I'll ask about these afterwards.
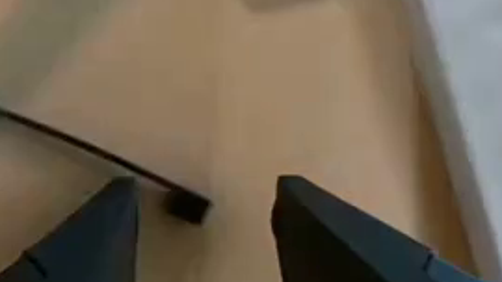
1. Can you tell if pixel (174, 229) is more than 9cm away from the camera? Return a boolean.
True
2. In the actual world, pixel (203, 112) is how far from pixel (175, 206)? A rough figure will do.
2cm.
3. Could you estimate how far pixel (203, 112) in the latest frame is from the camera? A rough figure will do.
12cm.
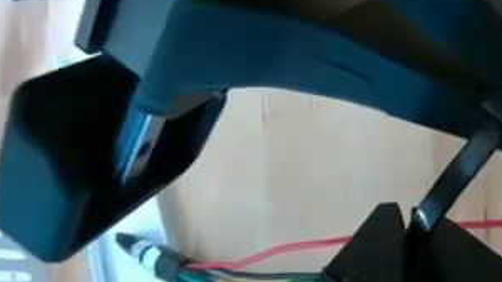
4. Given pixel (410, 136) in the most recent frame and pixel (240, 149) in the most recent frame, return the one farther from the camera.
Pixel (240, 149) in the most recent frame.
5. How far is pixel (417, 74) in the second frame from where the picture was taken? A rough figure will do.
10cm.
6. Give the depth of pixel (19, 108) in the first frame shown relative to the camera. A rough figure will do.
11cm.
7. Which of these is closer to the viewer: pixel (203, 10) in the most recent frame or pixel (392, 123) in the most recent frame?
Pixel (203, 10) in the most recent frame.
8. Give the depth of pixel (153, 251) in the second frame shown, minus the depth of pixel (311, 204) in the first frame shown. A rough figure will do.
21cm.
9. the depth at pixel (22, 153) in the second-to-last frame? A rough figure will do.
11cm.
